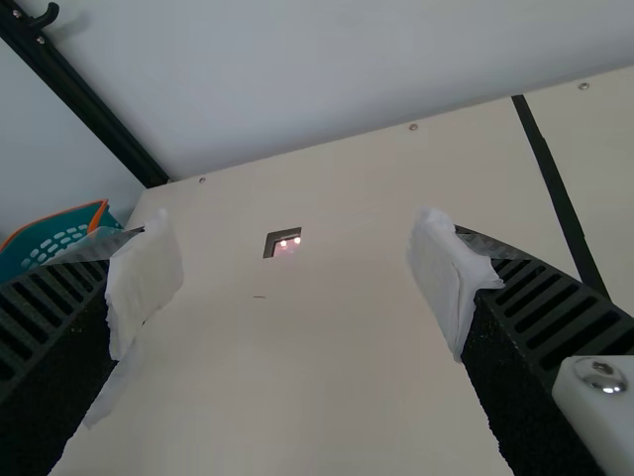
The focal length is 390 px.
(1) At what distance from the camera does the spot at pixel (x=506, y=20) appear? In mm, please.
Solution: Approximately 590 mm.
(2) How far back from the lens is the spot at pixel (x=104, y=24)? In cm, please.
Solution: About 65.4 cm from the camera.
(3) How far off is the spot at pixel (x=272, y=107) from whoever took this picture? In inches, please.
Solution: 29.6 in from the camera.
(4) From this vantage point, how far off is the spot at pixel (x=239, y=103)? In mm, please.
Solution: The camera is 750 mm from the spot at pixel (x=239, y=103).
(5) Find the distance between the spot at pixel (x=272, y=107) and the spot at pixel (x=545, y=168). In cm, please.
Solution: roughly 48.3 cm
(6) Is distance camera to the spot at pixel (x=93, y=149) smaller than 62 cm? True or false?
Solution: false
